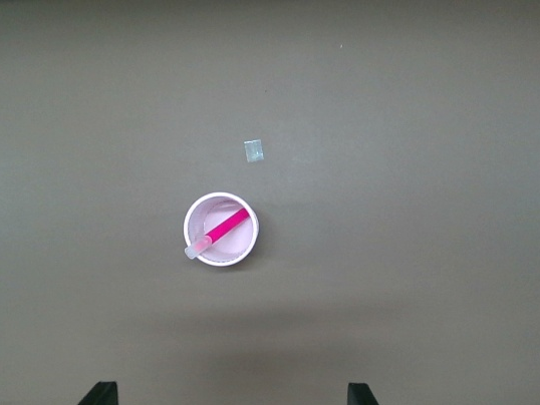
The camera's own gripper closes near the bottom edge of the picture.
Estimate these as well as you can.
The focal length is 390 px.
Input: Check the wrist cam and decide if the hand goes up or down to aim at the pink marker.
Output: Up
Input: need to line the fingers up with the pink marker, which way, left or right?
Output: Left
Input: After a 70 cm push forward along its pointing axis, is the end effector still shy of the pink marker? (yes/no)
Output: No
